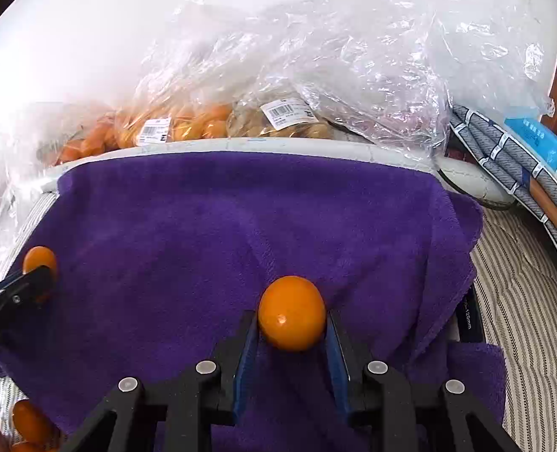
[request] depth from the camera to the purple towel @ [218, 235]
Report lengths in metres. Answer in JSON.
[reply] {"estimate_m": 0.175}
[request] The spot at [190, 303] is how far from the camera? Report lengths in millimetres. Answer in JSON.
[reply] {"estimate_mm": 141}
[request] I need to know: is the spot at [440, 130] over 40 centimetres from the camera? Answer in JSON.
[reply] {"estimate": false}
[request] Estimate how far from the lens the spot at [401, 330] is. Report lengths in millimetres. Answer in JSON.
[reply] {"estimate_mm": 115}
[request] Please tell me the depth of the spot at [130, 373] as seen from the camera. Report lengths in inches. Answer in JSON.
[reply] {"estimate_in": 4.4}
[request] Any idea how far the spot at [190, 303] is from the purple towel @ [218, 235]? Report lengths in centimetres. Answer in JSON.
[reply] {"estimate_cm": 5.2}
